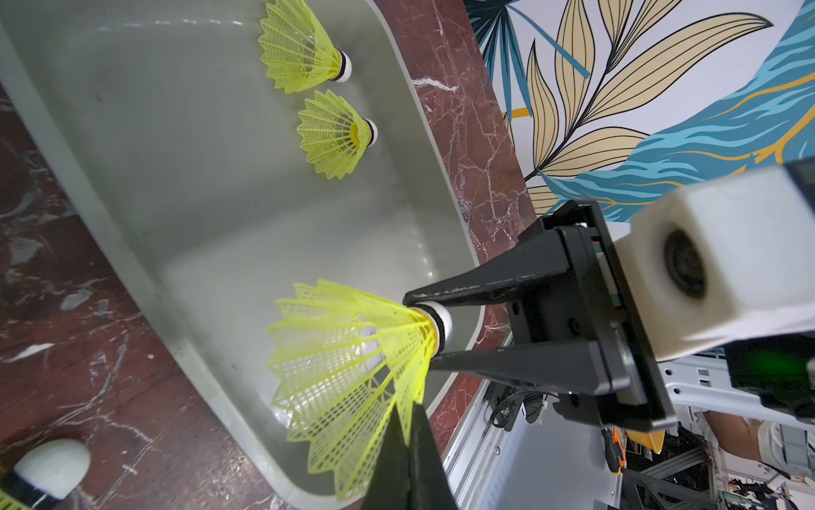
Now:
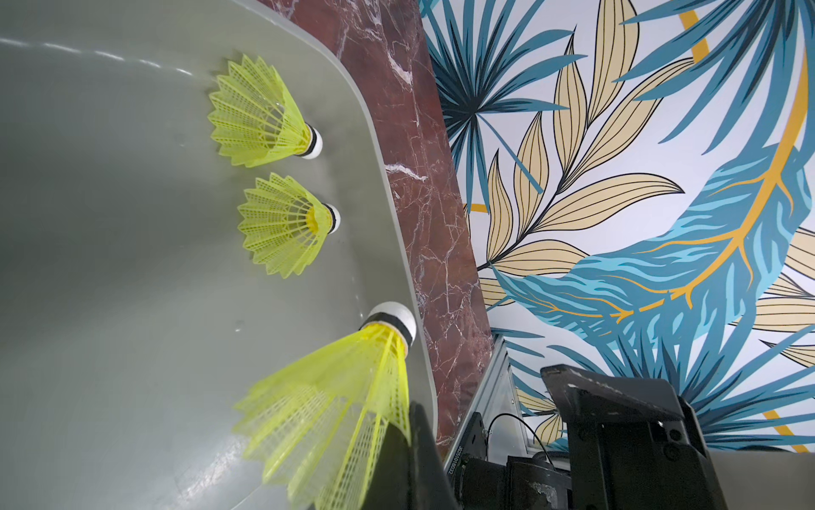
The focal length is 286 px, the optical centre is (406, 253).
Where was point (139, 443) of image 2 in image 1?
[270, 290]
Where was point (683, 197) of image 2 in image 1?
[770, 32]
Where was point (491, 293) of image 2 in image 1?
[542, 201]
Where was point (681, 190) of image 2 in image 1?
[768, 23]
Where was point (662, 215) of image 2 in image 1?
[742, 62]
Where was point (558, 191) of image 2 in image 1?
[608, 70]
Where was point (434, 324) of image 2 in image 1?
[480, 228]
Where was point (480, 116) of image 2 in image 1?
[511, 7]
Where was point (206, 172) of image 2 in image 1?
[269, 104]
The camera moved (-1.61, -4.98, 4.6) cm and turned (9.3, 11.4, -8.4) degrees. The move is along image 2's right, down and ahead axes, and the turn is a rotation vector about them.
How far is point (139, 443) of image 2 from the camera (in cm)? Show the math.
In image 1: (270, 290)
Lens distortion: small, but non-square pixels can throw off triangulation
Depth by eye ~ 14.8 cm
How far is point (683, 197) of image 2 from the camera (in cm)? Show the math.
In image 1: (770, 32)
Lens distortion: small, but non-square pixels can throw off triangulation
Depth by eye ~ 44.4 cm
